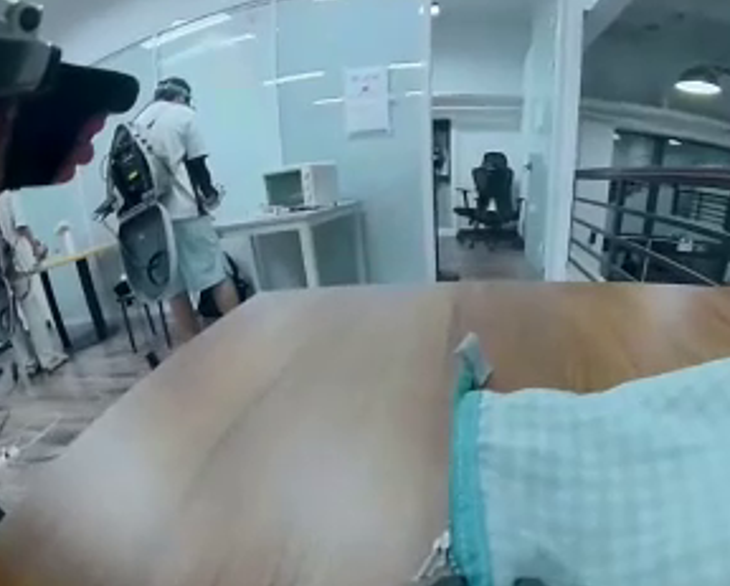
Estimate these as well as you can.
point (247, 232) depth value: 230.9 cm.
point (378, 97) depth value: 276.2 cm.
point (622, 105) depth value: 408.3 cm.
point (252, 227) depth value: 228.0 cm.
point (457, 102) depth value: 477.1 cm.
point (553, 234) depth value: 269.7 cm.
